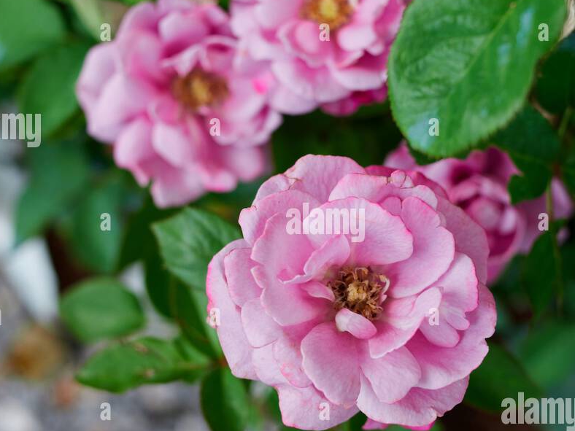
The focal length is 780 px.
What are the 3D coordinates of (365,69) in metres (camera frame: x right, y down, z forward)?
(0.03, -0.06, 0.34)

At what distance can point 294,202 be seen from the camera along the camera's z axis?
0.27 meters

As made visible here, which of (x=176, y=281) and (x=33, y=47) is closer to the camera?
(x=176, y=281)

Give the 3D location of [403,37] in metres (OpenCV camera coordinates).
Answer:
(0.04, -0.06, 0.26)

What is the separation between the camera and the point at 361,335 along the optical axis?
272mm

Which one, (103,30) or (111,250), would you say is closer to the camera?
(103,30)

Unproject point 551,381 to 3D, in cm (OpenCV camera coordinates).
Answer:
(21, 13, 60)

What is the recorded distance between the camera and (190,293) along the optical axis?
14.6 inches

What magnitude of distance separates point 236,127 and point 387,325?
0.13 meters

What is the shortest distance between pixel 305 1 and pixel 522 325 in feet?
1.28

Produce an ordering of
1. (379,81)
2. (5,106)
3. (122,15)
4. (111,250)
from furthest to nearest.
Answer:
1. (5,106)
2. (111,250)
3. (122,15)
4. (379,81)

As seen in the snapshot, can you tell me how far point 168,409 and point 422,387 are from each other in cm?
70

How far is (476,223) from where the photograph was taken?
0.94 feet

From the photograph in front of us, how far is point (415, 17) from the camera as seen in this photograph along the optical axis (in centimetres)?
26

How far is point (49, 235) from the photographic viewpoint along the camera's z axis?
32.2 inches

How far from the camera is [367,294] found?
29cm

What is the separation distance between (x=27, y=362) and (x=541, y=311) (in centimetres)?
75

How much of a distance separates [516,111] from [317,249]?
8cm

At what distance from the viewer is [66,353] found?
96 cm

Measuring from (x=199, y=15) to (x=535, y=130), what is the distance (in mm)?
157

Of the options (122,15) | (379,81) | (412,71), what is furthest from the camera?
(122,15)

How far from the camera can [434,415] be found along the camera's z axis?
10.2 inches

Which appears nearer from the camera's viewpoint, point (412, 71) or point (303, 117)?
point (412, 71)
